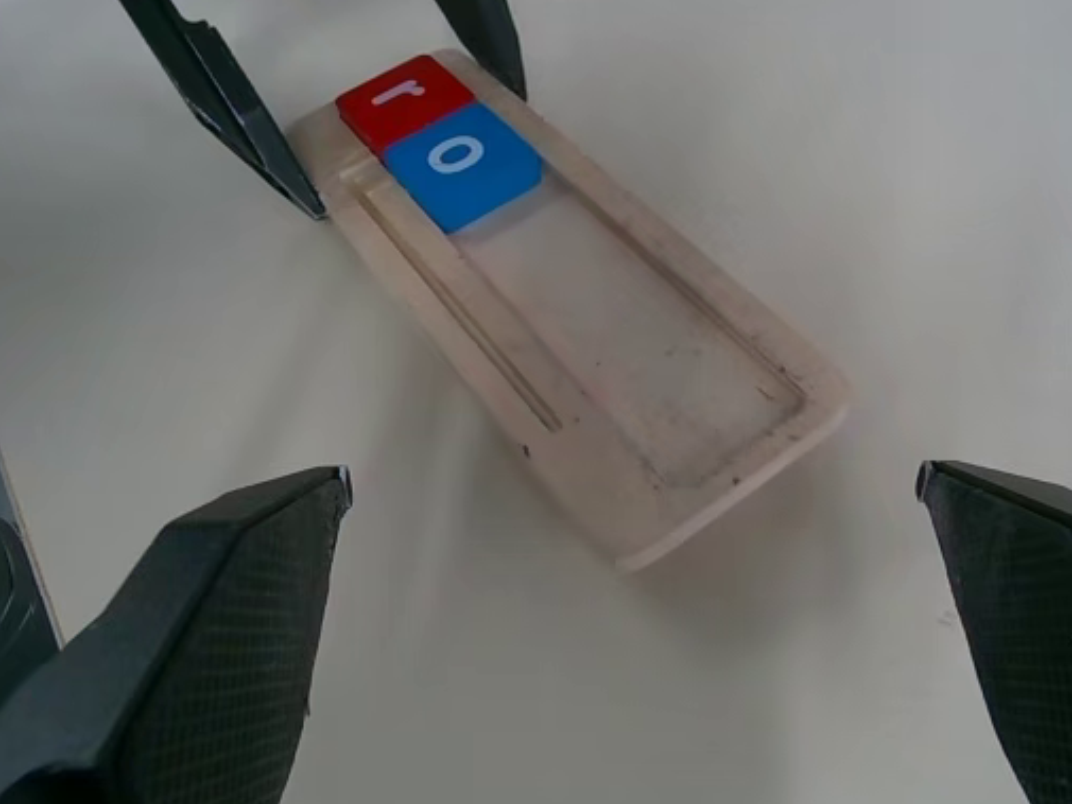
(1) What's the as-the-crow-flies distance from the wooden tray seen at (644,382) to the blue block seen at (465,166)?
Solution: 8.6 cm
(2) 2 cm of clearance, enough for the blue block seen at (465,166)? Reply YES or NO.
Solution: NO
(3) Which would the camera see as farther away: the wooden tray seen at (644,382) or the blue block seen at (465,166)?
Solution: the blue block
